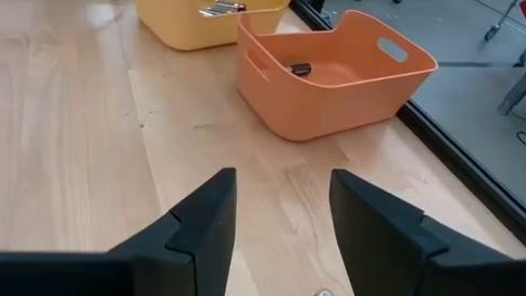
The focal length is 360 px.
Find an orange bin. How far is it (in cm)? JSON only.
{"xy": [338, 73], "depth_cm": 47.3}
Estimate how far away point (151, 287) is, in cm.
4.1
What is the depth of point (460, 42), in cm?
329.0
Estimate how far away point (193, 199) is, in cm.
8.1
